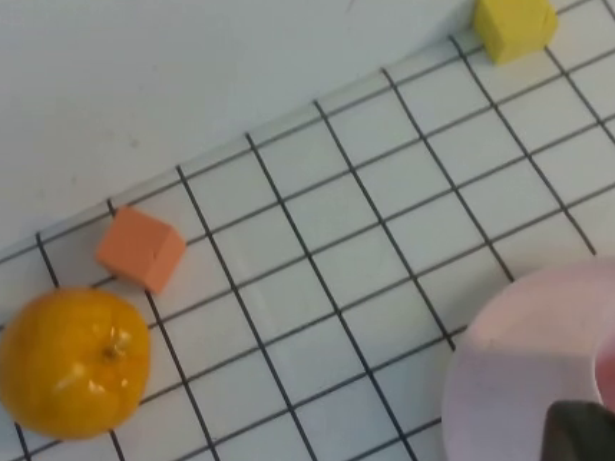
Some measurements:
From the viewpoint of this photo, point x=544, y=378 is 45.6 cm away.
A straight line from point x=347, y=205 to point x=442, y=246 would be 6.3 cm long.
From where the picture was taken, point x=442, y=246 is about 52.3 cm away.
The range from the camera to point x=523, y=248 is 51.8 cm.
